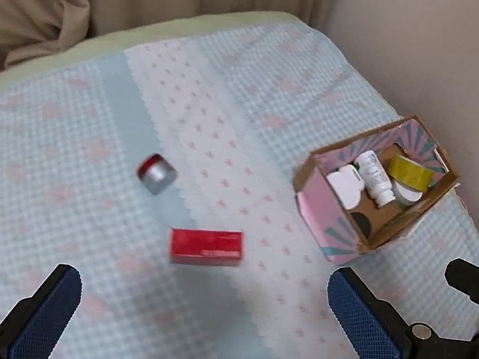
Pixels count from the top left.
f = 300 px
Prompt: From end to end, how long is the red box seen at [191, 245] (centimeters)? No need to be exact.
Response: 11 cm

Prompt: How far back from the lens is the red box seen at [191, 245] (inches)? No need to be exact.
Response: 17 in

